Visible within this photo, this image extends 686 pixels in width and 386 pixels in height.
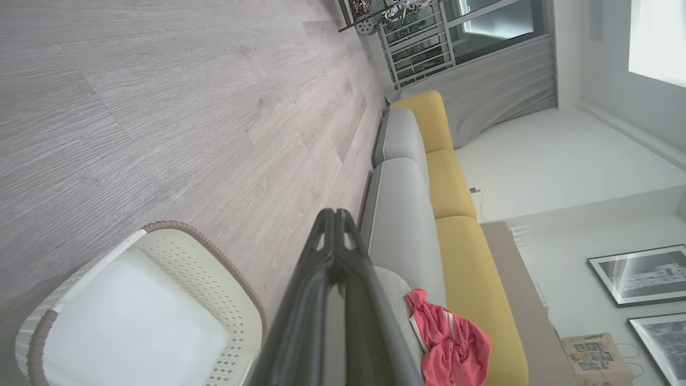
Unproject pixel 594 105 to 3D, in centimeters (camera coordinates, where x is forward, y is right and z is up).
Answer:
(305.2, 309.7, 94.7)

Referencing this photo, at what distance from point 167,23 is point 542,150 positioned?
3.457 m

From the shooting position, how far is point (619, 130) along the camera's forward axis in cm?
259.8

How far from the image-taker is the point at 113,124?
0.458 m

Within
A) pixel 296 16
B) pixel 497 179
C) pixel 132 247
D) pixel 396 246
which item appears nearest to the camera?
pixel 132 247

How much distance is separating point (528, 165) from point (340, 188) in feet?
7.912

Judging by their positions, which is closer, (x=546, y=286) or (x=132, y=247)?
(x=132, y=247)

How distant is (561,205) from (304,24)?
2420 millimetres

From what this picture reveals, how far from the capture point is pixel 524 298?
1601mm

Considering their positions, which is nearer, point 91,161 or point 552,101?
point 91,161

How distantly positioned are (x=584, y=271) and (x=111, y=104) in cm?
286.6

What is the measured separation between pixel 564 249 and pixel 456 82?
2307 mm

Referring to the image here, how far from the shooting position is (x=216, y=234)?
1.979 ft

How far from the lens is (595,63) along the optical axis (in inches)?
115.18

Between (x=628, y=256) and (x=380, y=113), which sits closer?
(x=628, y=256)

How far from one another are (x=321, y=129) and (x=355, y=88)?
3.435ft

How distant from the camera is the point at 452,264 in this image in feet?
5.517

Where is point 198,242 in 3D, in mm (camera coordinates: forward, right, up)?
(398, -219, -91)

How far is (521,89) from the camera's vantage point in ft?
10.914

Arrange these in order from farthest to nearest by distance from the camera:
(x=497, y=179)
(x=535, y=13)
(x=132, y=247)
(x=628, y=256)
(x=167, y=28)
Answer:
(x=535, y=13) > (x=497, y=179) > (x=628, y=256) > (x=167, y=28) > (x=132, y=247)

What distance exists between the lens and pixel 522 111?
343.6cm

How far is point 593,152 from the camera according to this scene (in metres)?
2.491

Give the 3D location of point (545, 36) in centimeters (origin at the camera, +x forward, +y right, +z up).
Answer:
(307.3, 250.0, 179.8)
